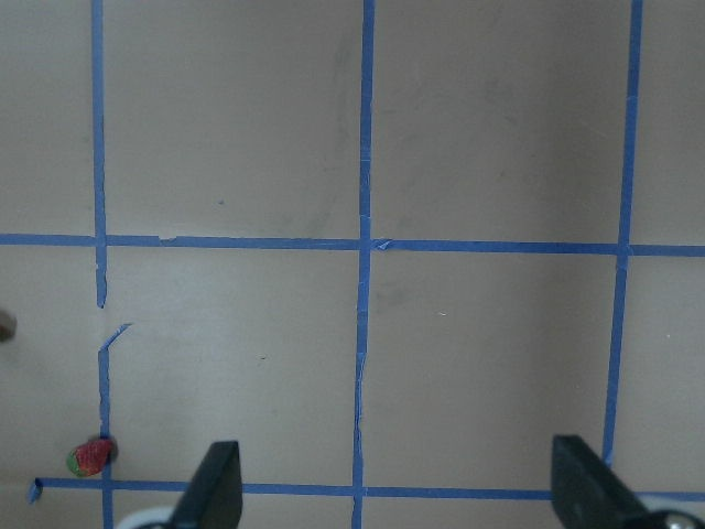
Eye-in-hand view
Prompt: Along the viewing direction, how far away is the spot at pixel (82, 281)? (Unit: millimetres) No need to be exact. Write numbers in words.
Response: Four hundred seventy-five millimetres.

Prompt: Say the depth of the spot at pixel (485, 420). (Unit: millimetres) No need to be exact. Write numbers in words.
Response: Four hundred eighty-six millimetres.

Prompt: the camera and the spot at pixel (521, 247) more than 900 millimetres apart? (Y/N)
Response: N.

Prompt: How far apart are the spot at pixel (521, 247) and the spot at pixel (485, 420) in real space, point to point? (Unit: millimetres) No need to be exact. Write numbers in words.
Response: One hundred sixty-seven millimetres.

